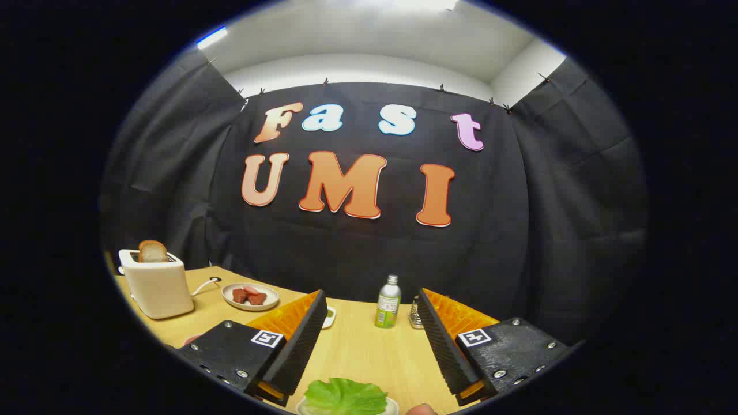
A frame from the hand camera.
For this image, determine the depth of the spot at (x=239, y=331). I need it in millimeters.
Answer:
56 millimeters.
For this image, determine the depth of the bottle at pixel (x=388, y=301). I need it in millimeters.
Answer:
448 millimeters.
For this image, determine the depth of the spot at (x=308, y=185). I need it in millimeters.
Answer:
844 millimeters.
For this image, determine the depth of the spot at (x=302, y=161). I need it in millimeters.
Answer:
867 millimeters.
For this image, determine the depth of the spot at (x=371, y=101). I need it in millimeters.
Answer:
898 millimeters.
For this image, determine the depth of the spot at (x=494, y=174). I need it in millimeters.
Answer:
789 millimeters.
